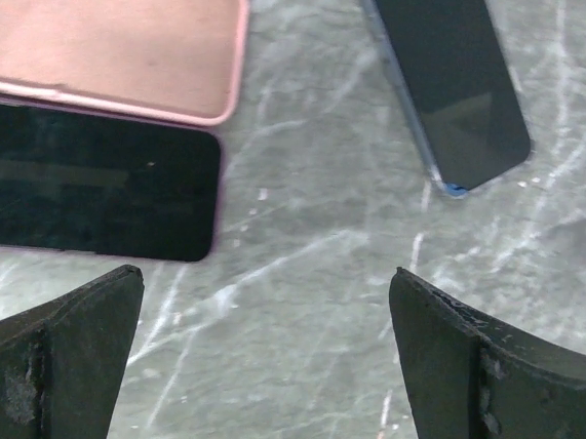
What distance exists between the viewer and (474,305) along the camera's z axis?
11.36 inches

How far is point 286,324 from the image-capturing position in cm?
25.6

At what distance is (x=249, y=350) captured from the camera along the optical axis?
0.823 feet

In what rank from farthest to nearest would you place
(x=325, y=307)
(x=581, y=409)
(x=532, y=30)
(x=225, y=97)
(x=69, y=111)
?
(x=532, y=30), (x=325, y=307), (x=225, y=97), (x=69, y=111), (x=581, y=409)

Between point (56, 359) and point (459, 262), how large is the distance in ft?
0.810

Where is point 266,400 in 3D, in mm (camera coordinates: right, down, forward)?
(-16, 105, 255)

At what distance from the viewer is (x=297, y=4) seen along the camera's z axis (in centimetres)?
24.6

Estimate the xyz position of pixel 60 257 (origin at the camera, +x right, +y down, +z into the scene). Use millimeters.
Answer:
(-119, 20, 222)

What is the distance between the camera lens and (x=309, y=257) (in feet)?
0.843

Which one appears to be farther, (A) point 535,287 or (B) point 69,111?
(A) point 535,287

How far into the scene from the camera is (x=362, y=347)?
0.269 meters

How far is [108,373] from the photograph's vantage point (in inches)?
4.68

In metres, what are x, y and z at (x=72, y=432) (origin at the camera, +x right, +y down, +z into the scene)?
(-0.051, 0.049, 0.099)

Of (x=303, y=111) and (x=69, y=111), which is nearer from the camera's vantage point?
(x=69, y=111)

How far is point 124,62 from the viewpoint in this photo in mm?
221

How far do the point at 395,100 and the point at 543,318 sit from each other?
181mm

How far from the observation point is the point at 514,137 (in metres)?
0.277

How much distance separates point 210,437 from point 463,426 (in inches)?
7.74

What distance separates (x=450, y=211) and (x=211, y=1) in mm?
185

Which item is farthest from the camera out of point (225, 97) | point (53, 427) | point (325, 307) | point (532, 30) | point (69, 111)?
point (532, 30)

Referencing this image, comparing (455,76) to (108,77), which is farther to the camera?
(455,76)

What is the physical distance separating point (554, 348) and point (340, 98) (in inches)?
7.77
